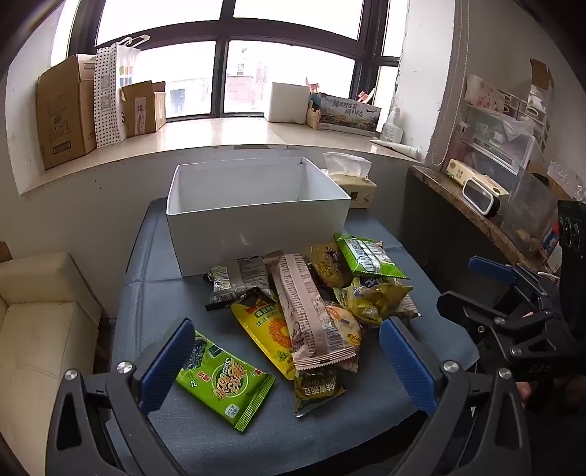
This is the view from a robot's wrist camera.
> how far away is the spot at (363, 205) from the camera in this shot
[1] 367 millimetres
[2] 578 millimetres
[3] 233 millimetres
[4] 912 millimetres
[2] 578 millimetres
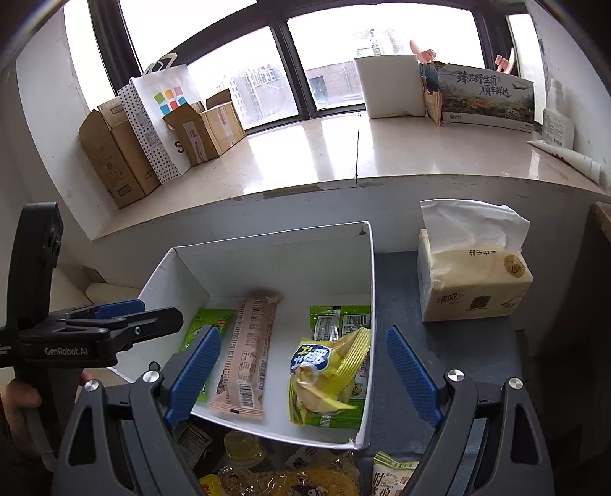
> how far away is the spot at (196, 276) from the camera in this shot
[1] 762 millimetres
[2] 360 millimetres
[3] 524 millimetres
[2] 360 millimetres
